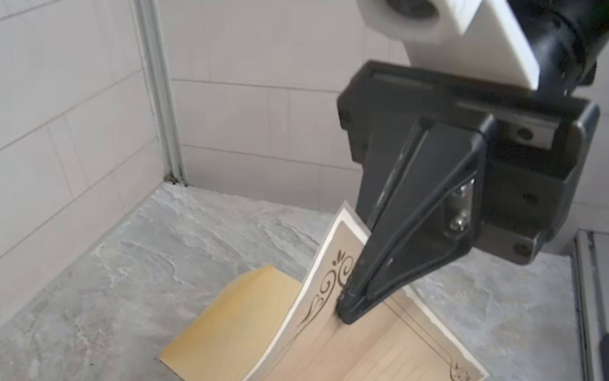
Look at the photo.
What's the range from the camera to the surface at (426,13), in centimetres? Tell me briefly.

From where the picture was taken, the surface at (426,13) is about 15.5cm away.

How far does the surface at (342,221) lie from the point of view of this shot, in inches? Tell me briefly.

Seen from the camera, the surface at (342,221) lies at a depth of 6.8in.

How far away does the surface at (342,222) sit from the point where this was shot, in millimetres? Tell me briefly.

Measured from the camera, the surface at (342,222) is 175mm away.

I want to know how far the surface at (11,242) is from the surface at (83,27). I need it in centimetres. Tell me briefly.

The distance from the surface at (11,242) to the surface at (83,27) is 32.3cm.

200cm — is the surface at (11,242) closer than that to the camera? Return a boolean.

true

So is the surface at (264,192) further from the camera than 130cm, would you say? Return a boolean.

false

